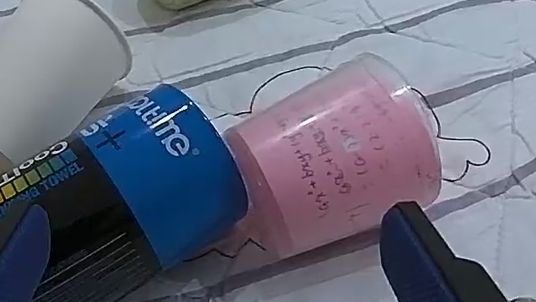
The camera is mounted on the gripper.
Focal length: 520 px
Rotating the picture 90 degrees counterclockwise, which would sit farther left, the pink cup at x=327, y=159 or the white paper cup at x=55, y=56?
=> the white paper cup
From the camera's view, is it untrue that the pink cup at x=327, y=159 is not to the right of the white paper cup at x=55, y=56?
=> yes
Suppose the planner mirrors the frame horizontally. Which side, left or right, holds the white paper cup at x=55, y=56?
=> right
